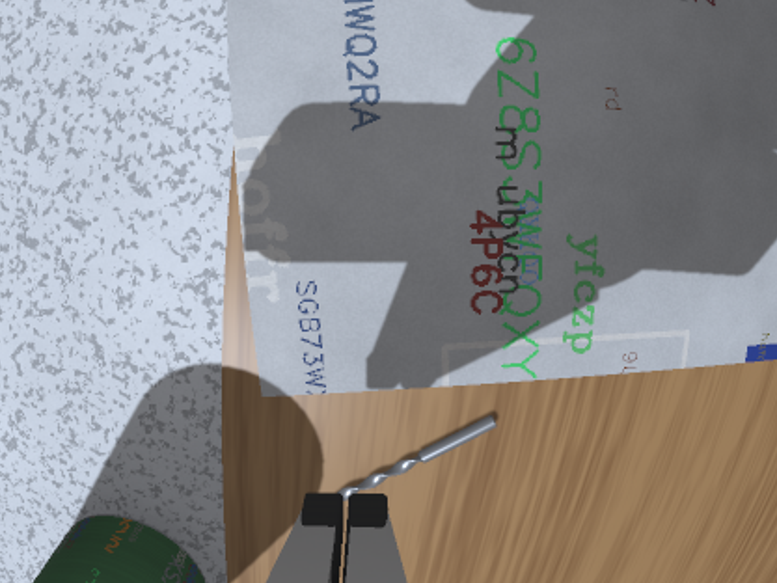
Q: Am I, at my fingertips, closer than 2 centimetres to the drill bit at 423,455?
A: Nope
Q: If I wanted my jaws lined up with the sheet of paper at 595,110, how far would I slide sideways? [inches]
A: 2.3 inches right
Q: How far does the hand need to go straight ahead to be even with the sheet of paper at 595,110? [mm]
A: About 41 millimetres
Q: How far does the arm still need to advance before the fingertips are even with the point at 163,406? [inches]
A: About 1.5 inches
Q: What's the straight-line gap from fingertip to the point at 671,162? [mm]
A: About 116 millimetres
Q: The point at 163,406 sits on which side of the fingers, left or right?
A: Left
